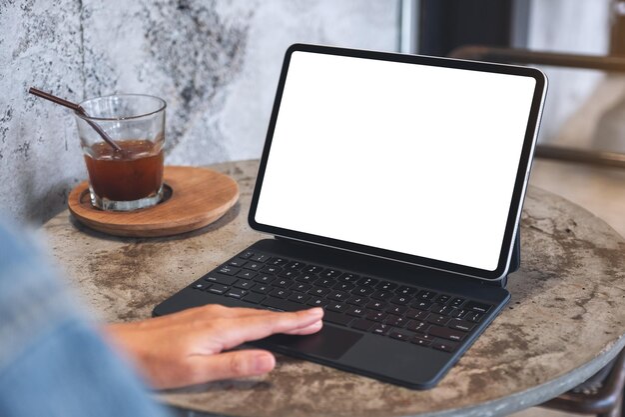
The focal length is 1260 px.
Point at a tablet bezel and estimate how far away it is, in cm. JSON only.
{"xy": [391, 254], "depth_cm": 109.2}
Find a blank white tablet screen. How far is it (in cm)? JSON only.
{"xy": [396, 155], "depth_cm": 110.5}
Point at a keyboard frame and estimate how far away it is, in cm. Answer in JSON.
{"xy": [368, 344], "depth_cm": 96.6}
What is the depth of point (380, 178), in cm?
111.1
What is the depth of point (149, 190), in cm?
121.8
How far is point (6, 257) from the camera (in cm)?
60.4
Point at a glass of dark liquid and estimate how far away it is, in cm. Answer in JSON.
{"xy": [134, 154], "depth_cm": 120.2}
